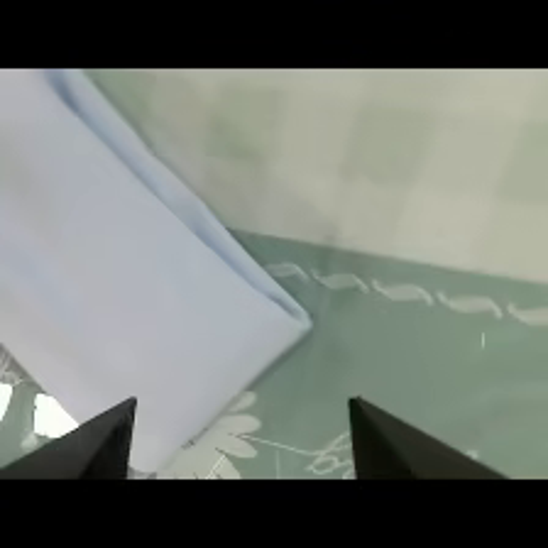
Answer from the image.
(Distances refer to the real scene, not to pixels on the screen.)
Operator: Now find how far pixel [346, 128] is from pixel [248, 399].
Robot: 18.0 cm.
Operator: Between pixel [338, 304] and pixel [519, 211], how far is it?
Robot: 10.7 cm.
Operator: Which one's further back, pixel [346, 128] or pixel [238, 434]?
Robot: Pixel [238, 434].
Operator: How far is pixel [338, 304] from where the picture was taken?
Robot: 33.2 cm.
Operator: By how much does the camera's distance to pixel [192, 399] exceed its distance to pixel [502, 294]?
Robot: 6.9 cm.
Operator: Find the depth of pixel [519, 211].
Robot: 28.6 cm.
Operator: What is the distance between the camera and pixel [248, 399]?
Robot: 37.1 cm.
